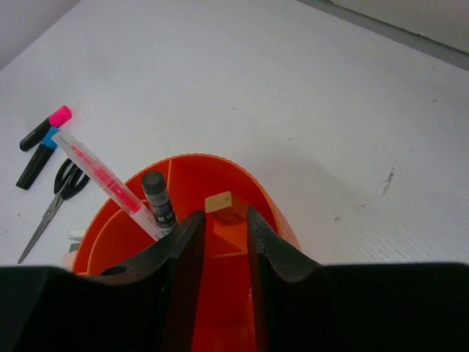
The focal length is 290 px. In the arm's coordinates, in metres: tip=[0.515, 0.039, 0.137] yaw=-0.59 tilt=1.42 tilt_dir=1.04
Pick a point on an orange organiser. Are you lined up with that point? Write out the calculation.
Orange organiser: at (196, 176)
Where the gripper would land if lowered straight down: (277, 265)
Offset right in the picture ≈ -0.040 m
Offset up in the picture ≈ 0.053 m
Picture right, in the arm's axes = (cos(yaw), sin(yaw)) = (cos(-0.59), sin(-0.59)) = (0.831, -0.556)
Picture up, in the arm's axes = (-sin(yaw), cos(yaw)) = (0.556, 0.831)
Move = offset right · picture right + offset up · picture up = -0.040 · (0.831, -0.556) + 0.053 · (0.556, 0.831) = (-0.004, 0.066) m
New position = tip + move = (0.515, 0.039) + (-0.004, 0.066) = (0.511, 0.105) m
Distance to move = √((-0.004)² + 0.066²) = 0.066 m
Lined up (within 0.02 m)? 0.066 ≥ 0.02, so no
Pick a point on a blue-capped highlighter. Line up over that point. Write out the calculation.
Blue-capped highlighter: at (47, 146)
Where the gripper would land if lowered straight down: (277, 265)
Offset right in the picture ≈ -0.343 m
Offset up in the picture ≈ 0.211 m
Picture right, in the arm's axes = (cos(yaw), sin(yaw)) = (cos(-0.59), sin(-0.59)) = (0.831, -0.556)
Picture up, in the arm's axes = (-sin(yaw), cos(yaw)) = (0.556, 0.831)
Move = offset right · picture right + offset up · picture up = -0.343 · (0.831, -0.556) + 0.211 · (0.556, 0.831) = (-0.168, 0.366) m
New position = tip + move = (0.515, 0.039) + (-0.168, 0.366) = (0.347, 0.405) m
Distance to move = √((-0.168)² + 0.366²) = 0.403 m
Lined up to begin with (within 0.02 m)? 0.403 ≥ 0.02, so no
